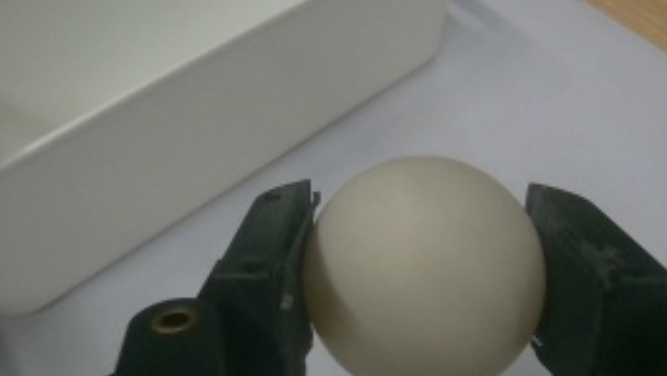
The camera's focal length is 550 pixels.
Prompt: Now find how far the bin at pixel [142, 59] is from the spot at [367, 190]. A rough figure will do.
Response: ~0.25m

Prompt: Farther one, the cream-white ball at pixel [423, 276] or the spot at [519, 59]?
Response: The spot at [519, 59]

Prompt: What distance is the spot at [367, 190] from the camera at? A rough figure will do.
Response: ~0.09m

